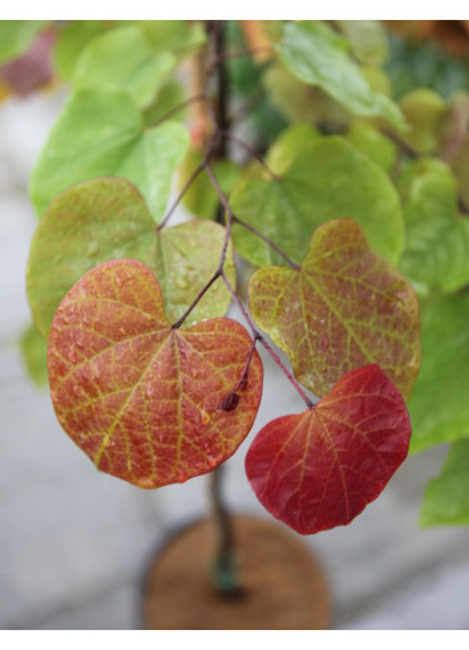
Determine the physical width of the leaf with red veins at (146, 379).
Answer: The leaf with red veins at (146, 379) is approximately 8.8 centimeters in width.
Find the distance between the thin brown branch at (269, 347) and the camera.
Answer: The thin brown branch at (269, 347) has a depth from the camera of 40.1 centimeters.
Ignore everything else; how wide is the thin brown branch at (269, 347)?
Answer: Measured across, the thin brown branch at (269, 347) comes to 0.2 centimeters.
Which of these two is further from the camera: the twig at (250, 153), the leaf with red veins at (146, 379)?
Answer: Of the twig at (250, 153) and the leaf with red veins at (146, 379), the one sitting further away is the twig.
